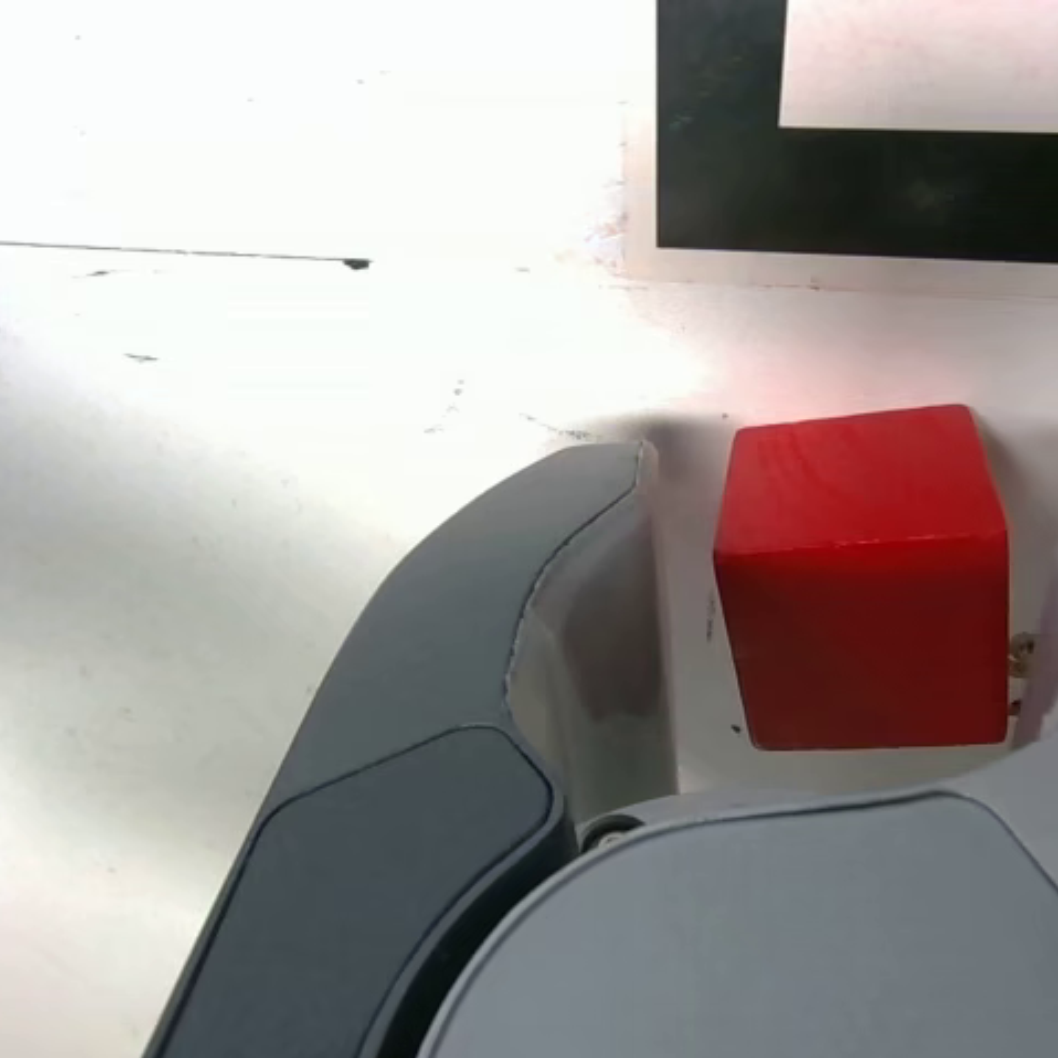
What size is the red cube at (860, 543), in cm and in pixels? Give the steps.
True span ≈ 5.4 cm
Edge pixels: (855, 415), (869, 748)
Span in the image = √((869 - 855)² + (748 - 415)²) = 333 px
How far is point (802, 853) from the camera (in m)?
0.058
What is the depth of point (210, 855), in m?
0.258
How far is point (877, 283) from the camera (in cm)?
13.5
